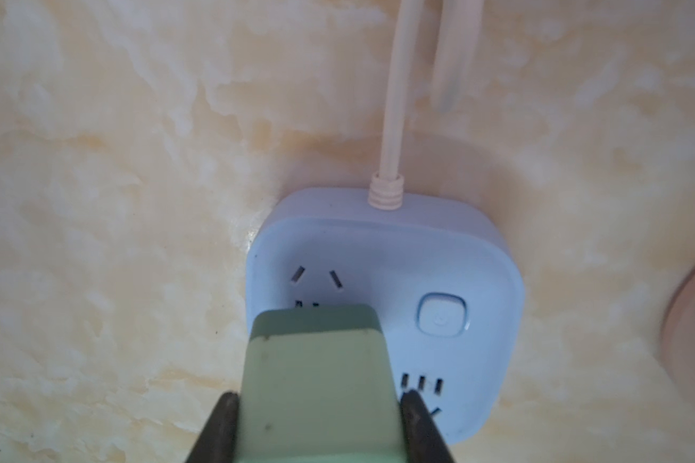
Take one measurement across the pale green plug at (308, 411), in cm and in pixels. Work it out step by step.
True size ~ 3.7 cm
Edge pixels: (238, 415), (398, 407)
Size in the image = sqrt((398 - 238)**2 + (415 - 407)**2) = 160 px
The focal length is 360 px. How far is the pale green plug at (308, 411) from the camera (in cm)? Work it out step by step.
Depth = focal length * true size / size in the image = 360 * 3.7 / 160 = 8.3 cm
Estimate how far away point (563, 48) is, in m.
0.11
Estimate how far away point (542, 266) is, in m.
0.14
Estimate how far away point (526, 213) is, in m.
0.13
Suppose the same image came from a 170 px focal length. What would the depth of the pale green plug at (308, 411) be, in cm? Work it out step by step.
Depth = focal length * true size / size in the image = 170 * 3.7 / 160 = 3.9 cm
